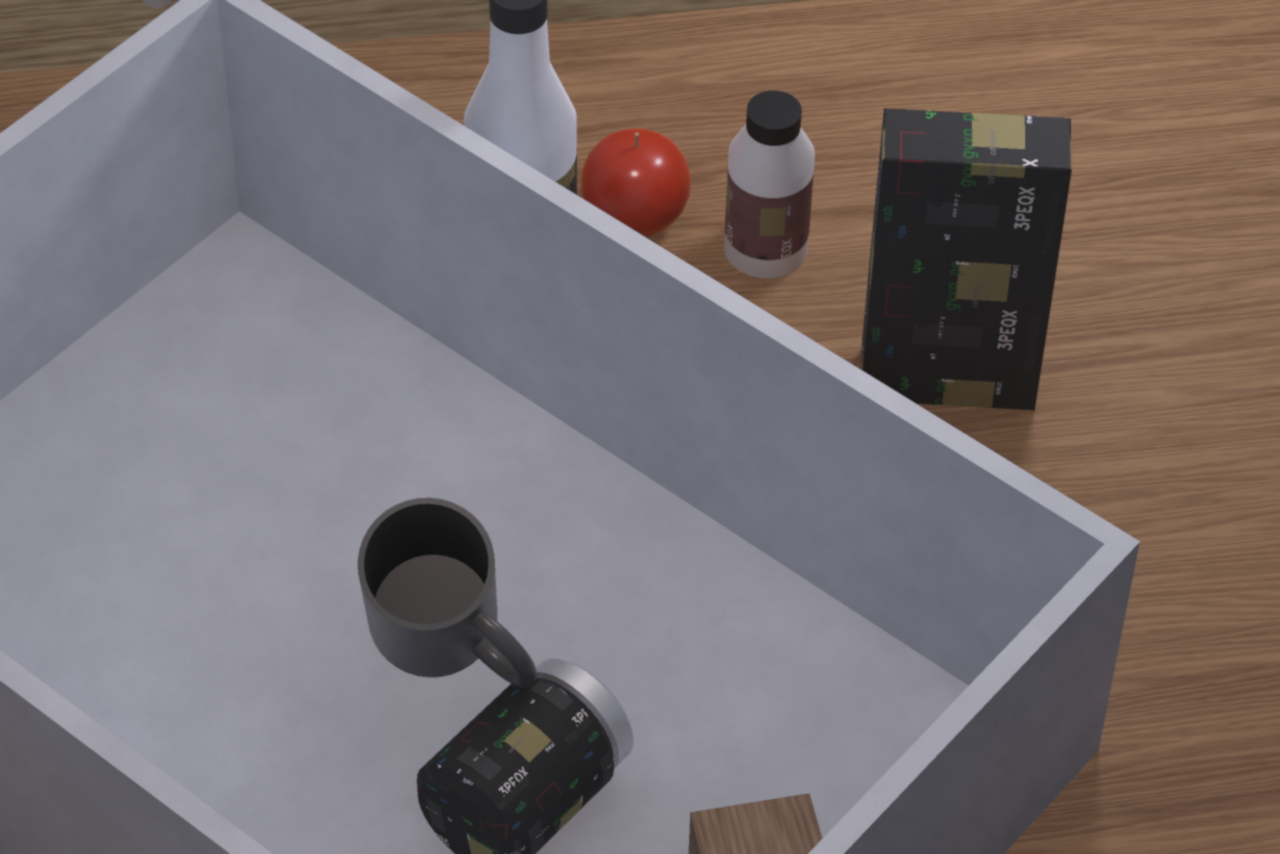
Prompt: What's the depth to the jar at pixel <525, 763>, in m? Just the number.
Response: 1.69

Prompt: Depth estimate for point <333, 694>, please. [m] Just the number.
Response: 1.80

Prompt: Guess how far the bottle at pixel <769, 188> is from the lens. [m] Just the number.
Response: 1.93

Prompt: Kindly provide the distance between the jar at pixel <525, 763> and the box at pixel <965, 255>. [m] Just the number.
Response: 0.37

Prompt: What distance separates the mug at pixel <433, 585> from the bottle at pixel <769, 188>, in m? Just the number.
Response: 0.32

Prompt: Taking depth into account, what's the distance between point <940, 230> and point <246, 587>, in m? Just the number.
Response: 0.41

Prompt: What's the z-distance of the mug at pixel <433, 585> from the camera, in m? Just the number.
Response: 1.77

